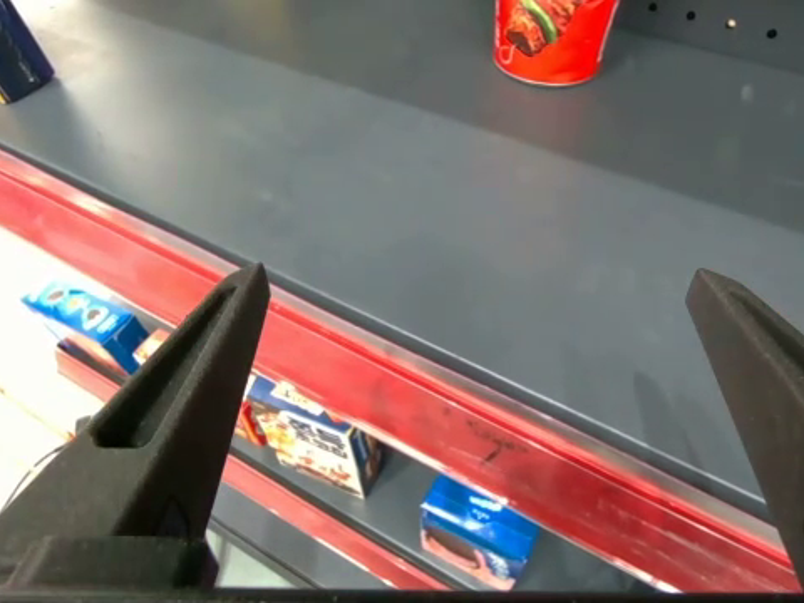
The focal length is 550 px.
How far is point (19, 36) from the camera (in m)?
0.293
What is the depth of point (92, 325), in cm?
57.1
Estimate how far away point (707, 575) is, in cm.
19.0
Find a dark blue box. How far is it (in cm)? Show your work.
Position in the image: (476, 533)
Edge pixels: (422, 503), (526, 561)
Span in the image = sqrt((526 - 422)^2 + (561 - 503)^2) = 119 px
Physical span: about 9.1 cm
Depth = focal length * physical span / span in the image = 550 * 9.1 / 119 = 42.1 cm
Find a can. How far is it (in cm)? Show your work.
Position in the image: (551, 32)
Edge pixels: (494, 42), (603, 42)
Span in the image = 603 - 494 = 109 px
Physical span: about 6.4 cm
Depth = focal length * physical span / span in the image = 550 * 6.4 / 109 = 32.3 cm
